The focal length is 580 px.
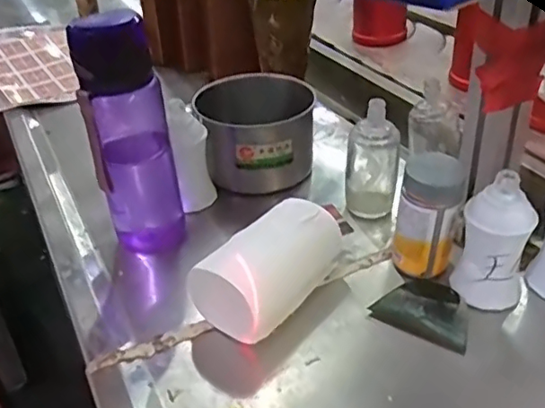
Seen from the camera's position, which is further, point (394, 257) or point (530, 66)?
point (394, 257)

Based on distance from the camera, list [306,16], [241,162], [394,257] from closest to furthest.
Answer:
[394,257], [241,162], [306,16]

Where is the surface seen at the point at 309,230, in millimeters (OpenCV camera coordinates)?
(32, 23, 509)

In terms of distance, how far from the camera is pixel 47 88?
0.925 m

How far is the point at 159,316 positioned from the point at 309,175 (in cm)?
23.6

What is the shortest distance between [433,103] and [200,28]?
1.441ft

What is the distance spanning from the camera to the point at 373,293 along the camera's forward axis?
54.2 cm

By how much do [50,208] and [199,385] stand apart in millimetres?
317

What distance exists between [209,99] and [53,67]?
399 millimetres

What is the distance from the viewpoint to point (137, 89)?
0.510m

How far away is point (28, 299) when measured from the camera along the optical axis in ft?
4.306

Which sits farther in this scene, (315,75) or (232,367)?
(315,75)

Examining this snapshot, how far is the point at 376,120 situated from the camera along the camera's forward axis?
0.580m

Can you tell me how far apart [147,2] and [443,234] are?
708 mm

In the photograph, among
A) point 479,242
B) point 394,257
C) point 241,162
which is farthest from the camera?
point 241,162

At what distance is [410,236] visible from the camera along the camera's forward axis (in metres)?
0.522

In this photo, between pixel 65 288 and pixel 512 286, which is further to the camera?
pixel 65 288

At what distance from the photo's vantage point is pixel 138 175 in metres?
0.559

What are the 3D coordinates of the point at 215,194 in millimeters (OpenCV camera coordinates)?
(-68, -12, 683)

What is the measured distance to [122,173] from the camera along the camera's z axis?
552mm

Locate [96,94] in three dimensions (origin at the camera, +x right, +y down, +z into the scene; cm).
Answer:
(-14.9, -9.3, 49.3)

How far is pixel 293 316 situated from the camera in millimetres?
511

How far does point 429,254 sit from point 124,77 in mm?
310
